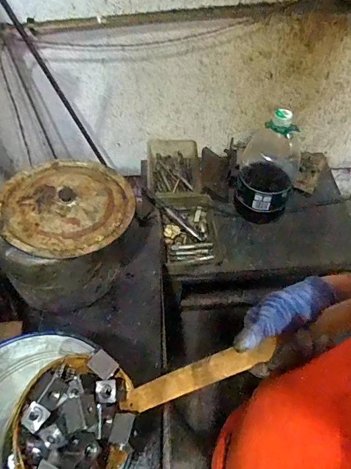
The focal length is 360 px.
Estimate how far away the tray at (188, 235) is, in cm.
110.4
